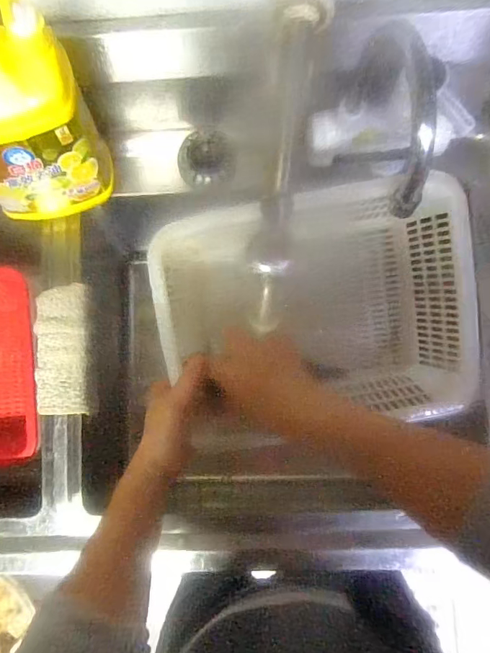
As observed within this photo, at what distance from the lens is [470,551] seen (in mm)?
299

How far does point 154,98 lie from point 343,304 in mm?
350

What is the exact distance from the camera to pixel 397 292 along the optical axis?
496 millimetres

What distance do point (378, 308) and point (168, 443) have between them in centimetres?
25.9

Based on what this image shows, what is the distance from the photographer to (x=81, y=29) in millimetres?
493

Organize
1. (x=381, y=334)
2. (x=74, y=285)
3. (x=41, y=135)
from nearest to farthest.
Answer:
(x=41, y=135), (x=381, y=334), (x=74, y=285)

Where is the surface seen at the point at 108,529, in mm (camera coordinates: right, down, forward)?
(-115, 171, 365)

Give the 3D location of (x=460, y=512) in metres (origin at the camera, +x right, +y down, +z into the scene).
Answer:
(0.147, 0.128, 0.313)

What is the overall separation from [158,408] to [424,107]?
319 millimetres

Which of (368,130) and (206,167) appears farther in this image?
(206,167)

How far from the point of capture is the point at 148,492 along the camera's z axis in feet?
1.289

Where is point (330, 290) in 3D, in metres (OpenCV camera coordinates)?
(0.091, -0.036, 0.514)

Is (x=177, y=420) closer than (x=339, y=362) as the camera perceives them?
Yes

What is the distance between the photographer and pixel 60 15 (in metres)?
0.469

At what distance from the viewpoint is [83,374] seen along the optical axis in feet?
1.746

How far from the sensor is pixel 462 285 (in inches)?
17.15

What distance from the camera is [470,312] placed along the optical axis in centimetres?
43.3

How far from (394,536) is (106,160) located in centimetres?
53.7

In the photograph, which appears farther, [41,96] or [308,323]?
[308,323]

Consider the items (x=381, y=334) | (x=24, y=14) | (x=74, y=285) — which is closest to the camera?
(x=24, y=14)

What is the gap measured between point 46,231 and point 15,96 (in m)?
0.186

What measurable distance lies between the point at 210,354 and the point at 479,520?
258mm

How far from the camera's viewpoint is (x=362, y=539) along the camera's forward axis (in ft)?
1.651
